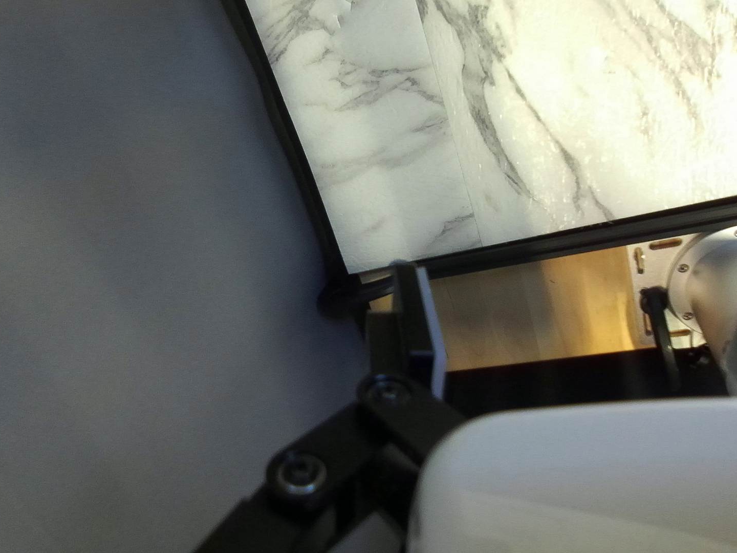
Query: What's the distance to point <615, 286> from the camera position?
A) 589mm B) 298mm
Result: A)
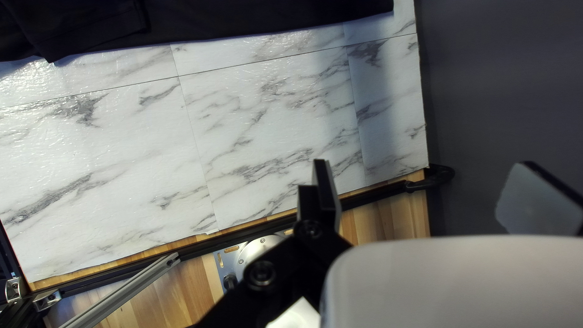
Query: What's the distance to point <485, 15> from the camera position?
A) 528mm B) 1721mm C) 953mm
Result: A)
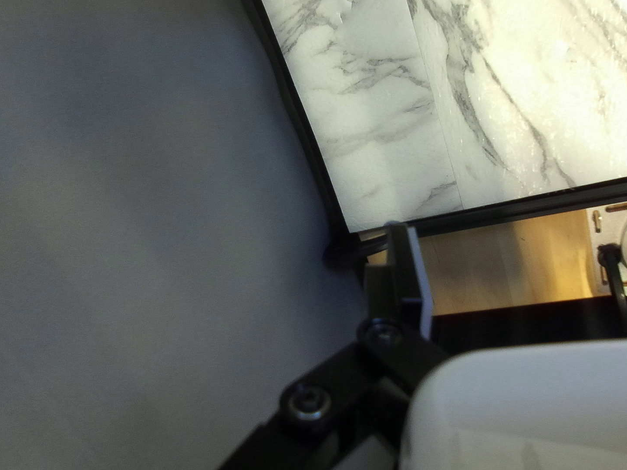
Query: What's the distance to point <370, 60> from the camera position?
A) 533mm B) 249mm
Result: A)
